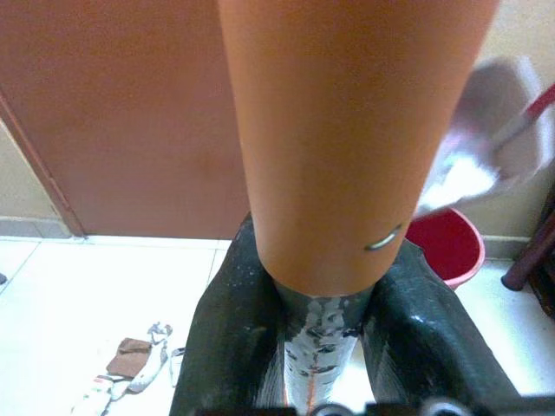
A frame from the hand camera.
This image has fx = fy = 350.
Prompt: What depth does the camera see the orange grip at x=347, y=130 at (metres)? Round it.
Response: 0.05 m

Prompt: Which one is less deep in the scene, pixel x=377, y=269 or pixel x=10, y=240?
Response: pixel x=377, y=269

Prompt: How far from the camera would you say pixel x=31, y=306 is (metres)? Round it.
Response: 0.91 m

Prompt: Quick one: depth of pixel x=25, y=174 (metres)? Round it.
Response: 0.95 m

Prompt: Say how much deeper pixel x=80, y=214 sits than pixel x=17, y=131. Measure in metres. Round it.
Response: 0.18 m

